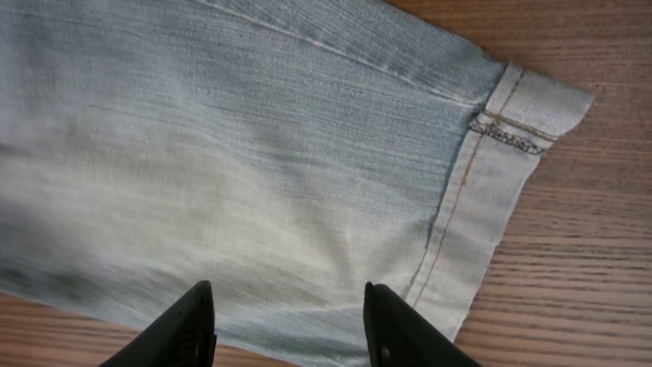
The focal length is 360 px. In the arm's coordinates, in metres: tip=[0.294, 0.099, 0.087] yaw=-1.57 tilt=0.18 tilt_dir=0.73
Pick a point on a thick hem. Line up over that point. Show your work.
Thick hem: at (520, 110)
Where the gripper would land: (320, 179)
Offset right in the picture: about 0.092 m
Offset up in the picture: about 0.039 m
Picture right, in the arm's axes = (cos(yaw), sin(yaw)) = (cos(-1.57), sin(-1.57)) = (0.001, -1.000)
Picture up, in the arm's axes = (-sin(yaw), cos(yaw)) = (1.000, 0.001)
Move = offset right * picture right + offset up * picture up = 0.092 * (0.001, -1.000) + 0.039 * (1.000, 0.001) = (0.039, -0.092) m
Goal = tip + move = (0.294, 0.099) + (0.039, -0.092) = (0.333, 0.007) m
Length of the move = sqrt(0.039^2 + (-0.092)^2) = 0.100 m
Lined up before the move (within 0.02 m)? 0.100 >= 0.02, so no
